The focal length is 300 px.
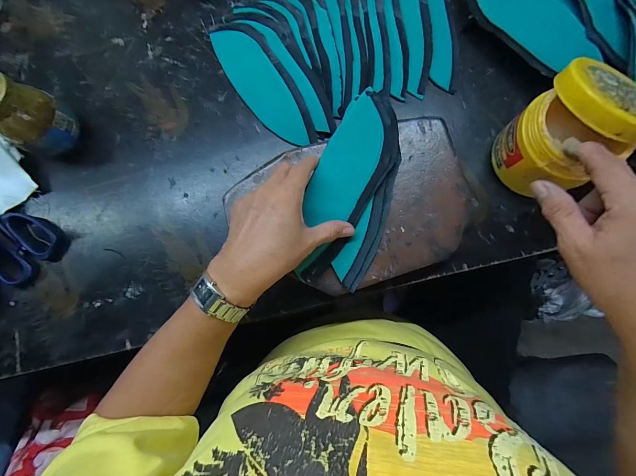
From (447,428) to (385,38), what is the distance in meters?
0.420

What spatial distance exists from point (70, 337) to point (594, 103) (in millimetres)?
580

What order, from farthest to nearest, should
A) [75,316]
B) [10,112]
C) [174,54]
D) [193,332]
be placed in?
[174,54] → [75,316] → [10,112] → [193,332]

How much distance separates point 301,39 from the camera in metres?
0.374

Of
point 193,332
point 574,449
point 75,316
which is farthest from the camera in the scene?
point 574,449

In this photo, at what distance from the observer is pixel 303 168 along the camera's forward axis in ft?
0.950

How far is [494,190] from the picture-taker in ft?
1.143

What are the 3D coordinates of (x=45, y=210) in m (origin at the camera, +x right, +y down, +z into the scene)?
(-0.346, -0.035, 0.378)

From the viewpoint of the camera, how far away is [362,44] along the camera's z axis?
375mm

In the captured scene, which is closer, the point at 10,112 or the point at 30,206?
the point at 10,112

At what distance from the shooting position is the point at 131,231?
0.368 m

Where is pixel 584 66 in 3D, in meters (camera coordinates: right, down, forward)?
(0.241, -0.155, 0.269)

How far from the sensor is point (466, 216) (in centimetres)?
33.1

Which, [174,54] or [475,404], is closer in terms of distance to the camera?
[475,404]

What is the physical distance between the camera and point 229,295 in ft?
0.816

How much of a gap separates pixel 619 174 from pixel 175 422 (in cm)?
40.5

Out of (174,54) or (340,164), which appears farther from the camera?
(174,54)

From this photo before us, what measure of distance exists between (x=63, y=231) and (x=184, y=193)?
0.157 metres

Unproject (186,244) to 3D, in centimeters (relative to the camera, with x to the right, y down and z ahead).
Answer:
(-15.8, 0.7, 35.8)

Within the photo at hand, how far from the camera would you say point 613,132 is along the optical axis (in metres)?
0.250

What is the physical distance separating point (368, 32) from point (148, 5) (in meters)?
0.305

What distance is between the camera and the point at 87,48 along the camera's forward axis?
404 mm

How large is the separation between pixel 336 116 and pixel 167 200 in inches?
9.25
